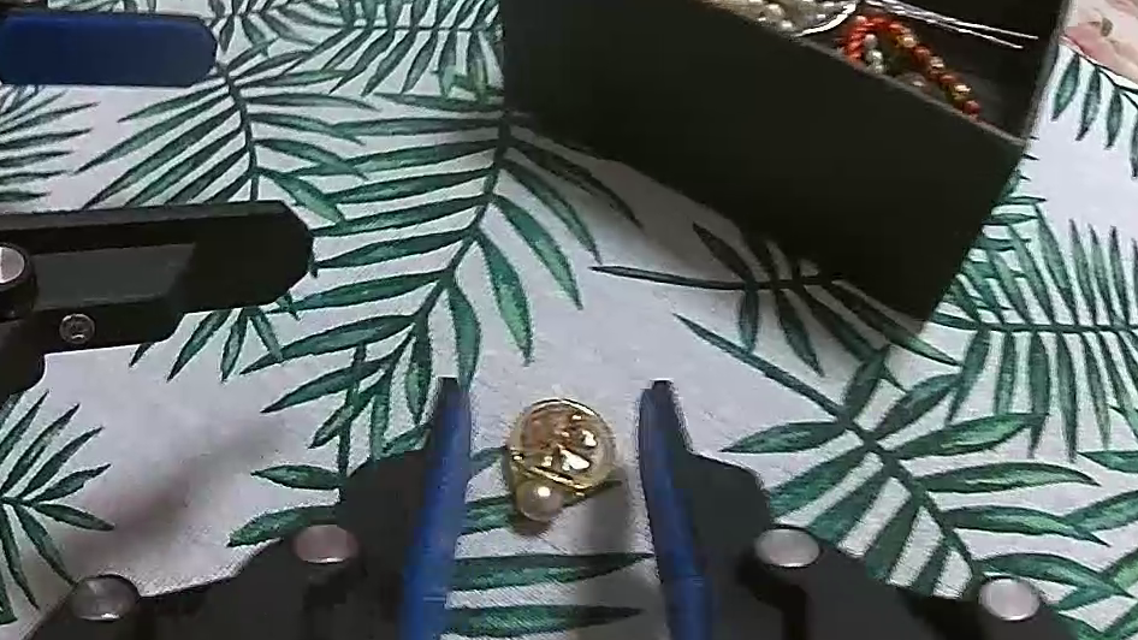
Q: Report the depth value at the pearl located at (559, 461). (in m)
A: approx. 0.136 meters
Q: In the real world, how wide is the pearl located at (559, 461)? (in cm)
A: approx. 2.3 centimeters
